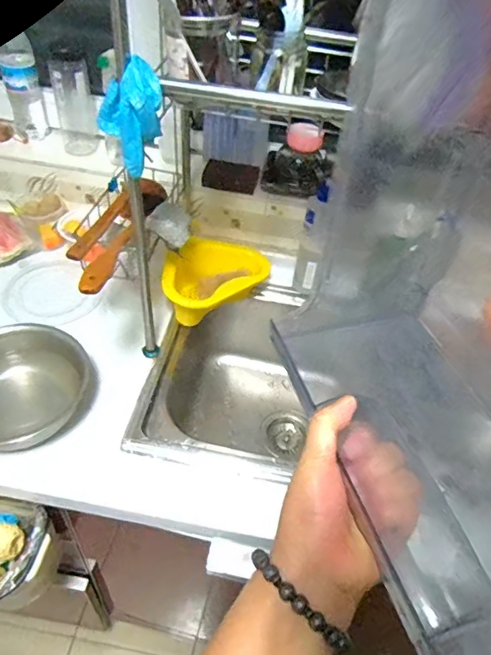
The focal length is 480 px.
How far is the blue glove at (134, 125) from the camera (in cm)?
53.1
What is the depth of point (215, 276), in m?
0.864
